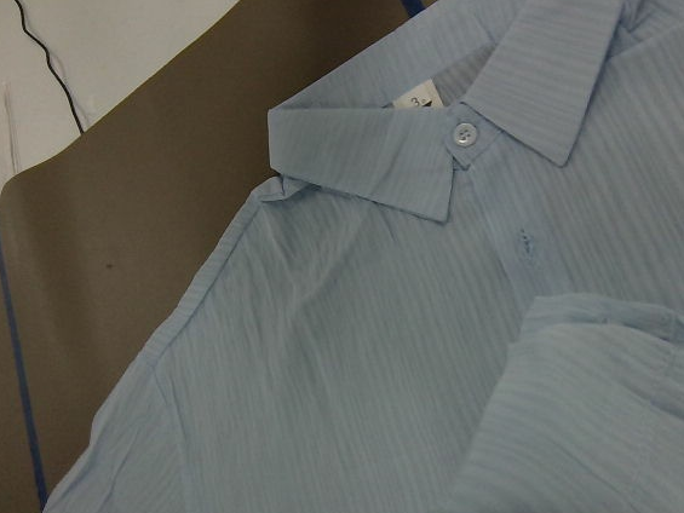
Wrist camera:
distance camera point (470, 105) About 295 millimeters
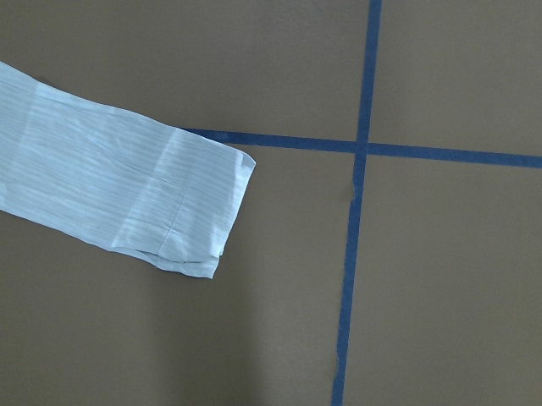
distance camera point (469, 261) About 339 millimeters
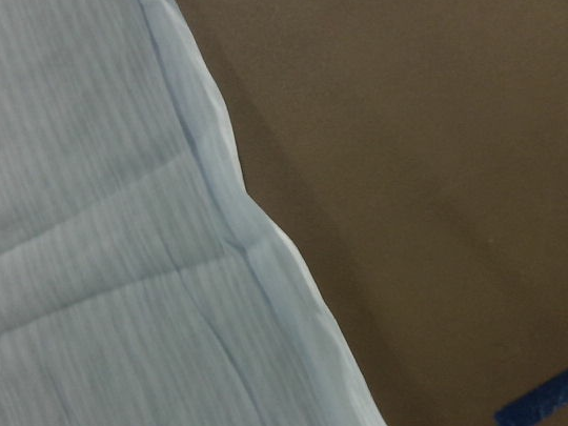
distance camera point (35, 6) About 211 millimeters
